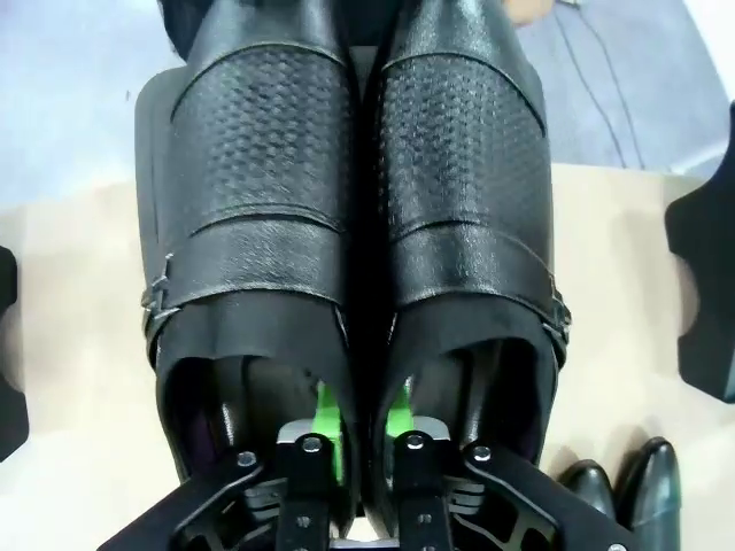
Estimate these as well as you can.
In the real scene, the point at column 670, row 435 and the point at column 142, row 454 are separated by 456 mm, point to point.
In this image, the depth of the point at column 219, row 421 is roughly 129 mm.
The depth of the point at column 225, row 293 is 106 mm.
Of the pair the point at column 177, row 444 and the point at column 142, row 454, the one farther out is the point at column 142, row 454.
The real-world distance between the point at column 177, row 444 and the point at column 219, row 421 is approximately 17 mm.
